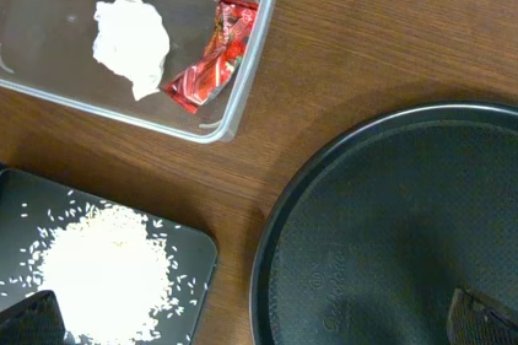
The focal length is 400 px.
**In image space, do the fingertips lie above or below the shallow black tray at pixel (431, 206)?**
below

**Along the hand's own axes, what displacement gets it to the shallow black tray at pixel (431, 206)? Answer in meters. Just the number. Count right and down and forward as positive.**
[0.160, 0.122, 0.247]

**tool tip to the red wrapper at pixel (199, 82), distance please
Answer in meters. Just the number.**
0.308

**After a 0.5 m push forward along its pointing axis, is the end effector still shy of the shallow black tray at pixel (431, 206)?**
no

